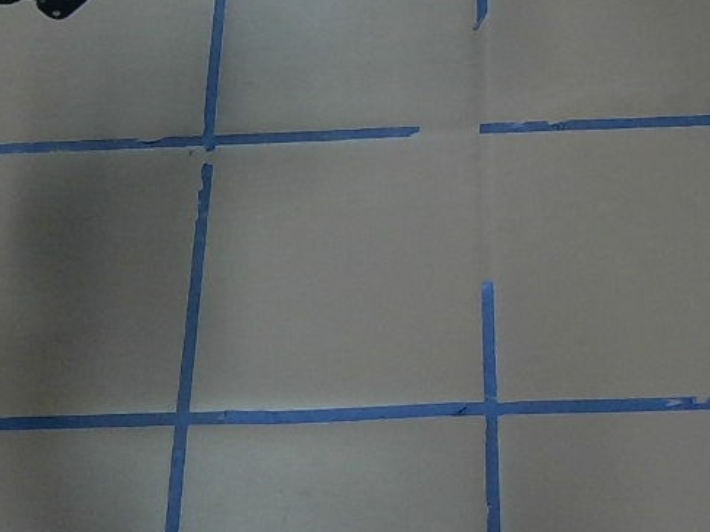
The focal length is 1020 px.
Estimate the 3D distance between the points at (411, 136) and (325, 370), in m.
0.213
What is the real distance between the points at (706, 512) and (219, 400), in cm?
37.9
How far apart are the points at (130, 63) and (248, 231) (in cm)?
20.8
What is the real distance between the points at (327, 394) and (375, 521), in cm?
10.2
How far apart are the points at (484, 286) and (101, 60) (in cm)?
41.4
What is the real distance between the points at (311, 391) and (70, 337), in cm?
20.5
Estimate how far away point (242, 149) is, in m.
0.889
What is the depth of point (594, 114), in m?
0.884
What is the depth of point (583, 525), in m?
0.746
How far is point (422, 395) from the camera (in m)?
0.793
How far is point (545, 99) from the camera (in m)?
0.895
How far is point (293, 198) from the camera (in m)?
0.866
